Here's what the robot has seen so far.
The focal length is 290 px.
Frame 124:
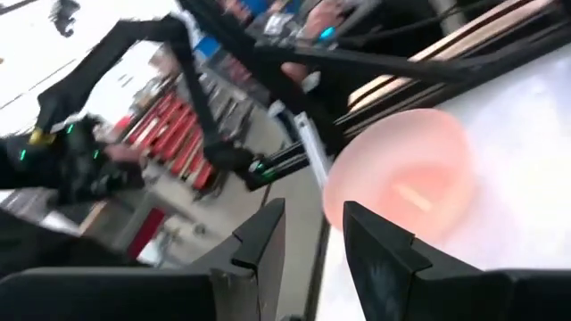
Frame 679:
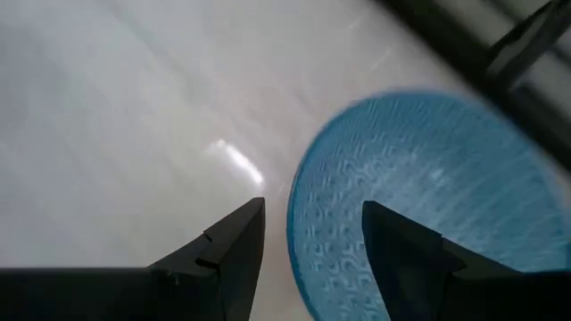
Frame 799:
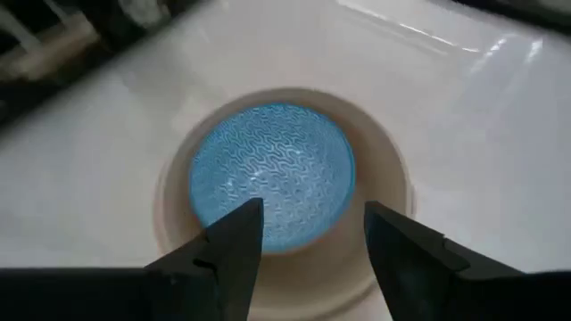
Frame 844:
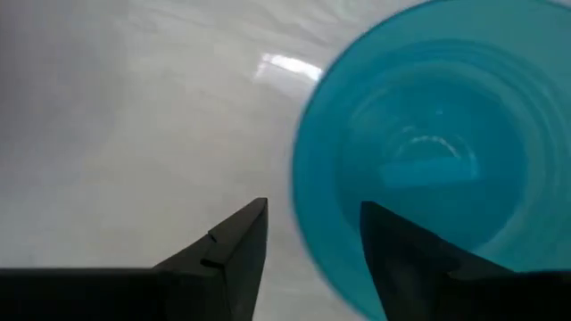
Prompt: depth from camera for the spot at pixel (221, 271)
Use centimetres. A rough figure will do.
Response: 6 cm

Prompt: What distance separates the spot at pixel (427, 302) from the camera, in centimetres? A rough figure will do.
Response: 6 cm

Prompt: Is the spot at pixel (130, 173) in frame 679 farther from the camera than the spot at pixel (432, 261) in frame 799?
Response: yes

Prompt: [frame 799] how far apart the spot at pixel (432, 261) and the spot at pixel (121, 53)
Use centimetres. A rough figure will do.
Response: 55 cm

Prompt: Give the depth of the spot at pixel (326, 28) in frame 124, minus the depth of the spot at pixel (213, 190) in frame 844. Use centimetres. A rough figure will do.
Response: 69 cm

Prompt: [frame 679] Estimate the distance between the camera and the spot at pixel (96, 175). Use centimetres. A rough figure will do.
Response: 15 cm

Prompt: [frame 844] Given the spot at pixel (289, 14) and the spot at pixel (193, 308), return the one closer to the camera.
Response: the spot at pixel (193, 308)

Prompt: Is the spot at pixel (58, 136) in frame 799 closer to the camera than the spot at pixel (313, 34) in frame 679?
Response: no

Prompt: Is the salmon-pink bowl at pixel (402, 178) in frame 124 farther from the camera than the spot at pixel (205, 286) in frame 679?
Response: yes

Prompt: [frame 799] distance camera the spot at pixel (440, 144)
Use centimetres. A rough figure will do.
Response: 30 cm

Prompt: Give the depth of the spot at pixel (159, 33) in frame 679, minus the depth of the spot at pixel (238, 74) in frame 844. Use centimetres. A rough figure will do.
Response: 4 cm

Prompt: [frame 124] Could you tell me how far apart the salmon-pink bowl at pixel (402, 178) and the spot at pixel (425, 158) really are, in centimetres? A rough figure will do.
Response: 4 cm

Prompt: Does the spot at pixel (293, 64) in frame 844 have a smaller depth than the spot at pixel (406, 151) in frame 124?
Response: yes

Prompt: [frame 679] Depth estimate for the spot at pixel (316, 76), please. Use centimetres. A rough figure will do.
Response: 19 cm

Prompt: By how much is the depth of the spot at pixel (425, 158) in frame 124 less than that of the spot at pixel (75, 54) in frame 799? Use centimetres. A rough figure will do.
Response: 10 cm

